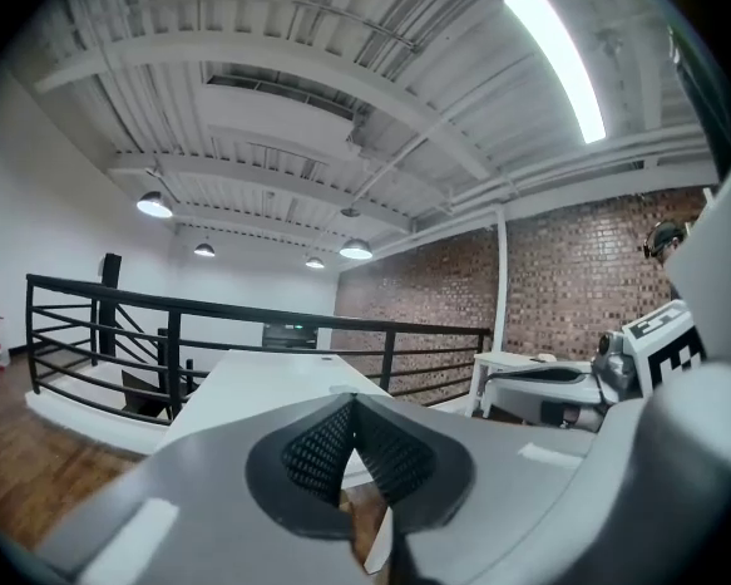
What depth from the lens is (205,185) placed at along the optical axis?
2631 mm

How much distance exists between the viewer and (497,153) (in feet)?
5.736

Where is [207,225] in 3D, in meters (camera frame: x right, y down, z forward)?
(-4.479, -1.979, 4.262)

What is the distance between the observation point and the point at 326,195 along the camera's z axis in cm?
283.2

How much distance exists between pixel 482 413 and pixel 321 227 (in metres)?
4.836

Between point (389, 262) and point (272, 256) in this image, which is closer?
point (389, 262)

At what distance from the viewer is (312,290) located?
5.978 metres

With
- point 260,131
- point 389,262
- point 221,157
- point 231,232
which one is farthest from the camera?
point 231,232

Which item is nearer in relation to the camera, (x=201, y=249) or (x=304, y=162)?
(x=304, y=162)

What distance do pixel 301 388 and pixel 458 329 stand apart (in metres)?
1.667

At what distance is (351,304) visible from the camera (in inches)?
214.59

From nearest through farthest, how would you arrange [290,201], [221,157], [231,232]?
[221,157] < [290,201] < [231,232]

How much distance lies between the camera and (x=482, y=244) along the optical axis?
97.10 inches

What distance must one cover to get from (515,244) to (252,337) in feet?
20.522

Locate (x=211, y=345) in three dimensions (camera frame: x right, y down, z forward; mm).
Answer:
(-860, 296, 847)

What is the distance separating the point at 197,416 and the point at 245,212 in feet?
15.943

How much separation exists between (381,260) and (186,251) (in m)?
5.568

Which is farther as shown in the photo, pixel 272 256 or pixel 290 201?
pixel 272 256

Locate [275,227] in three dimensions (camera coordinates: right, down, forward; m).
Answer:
(-2.169, -1.590, 4.191)

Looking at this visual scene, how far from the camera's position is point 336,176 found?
8.586ft

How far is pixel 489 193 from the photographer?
204.4cm

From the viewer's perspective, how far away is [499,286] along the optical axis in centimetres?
205.8

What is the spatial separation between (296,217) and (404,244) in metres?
2.551
